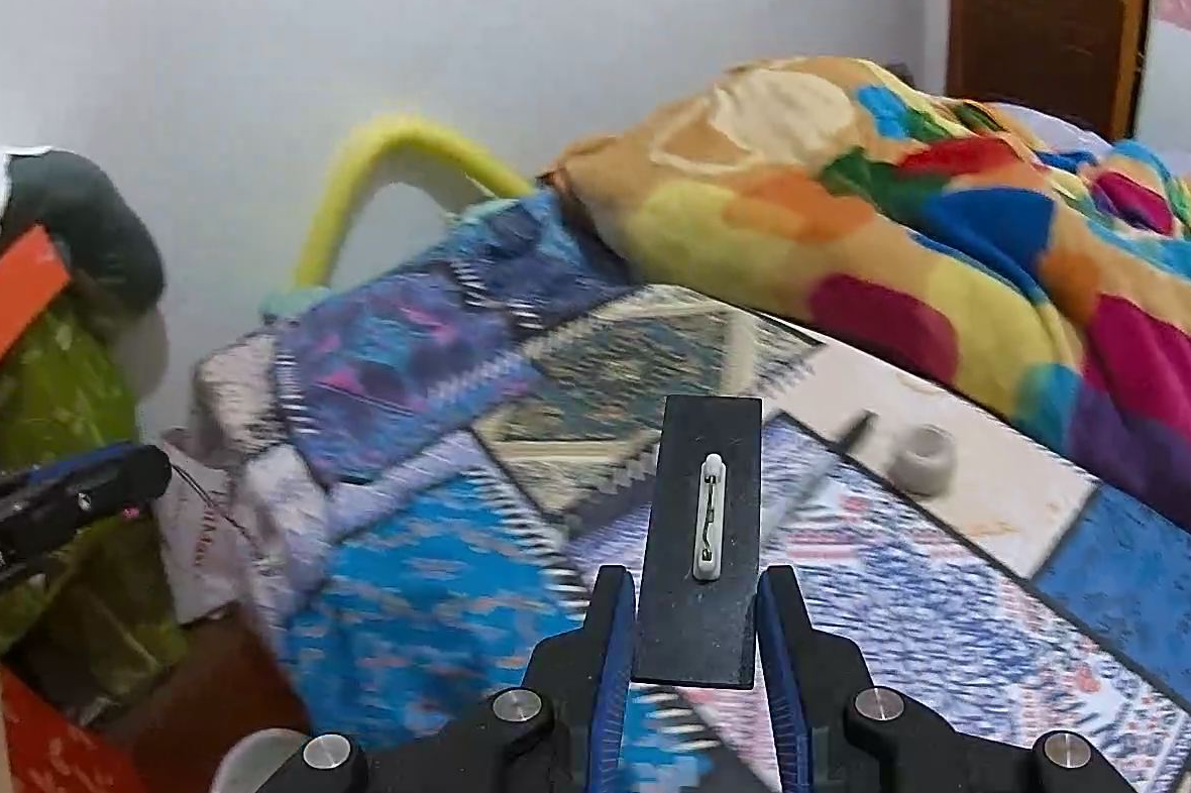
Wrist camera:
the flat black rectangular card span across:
2.4 centimeters
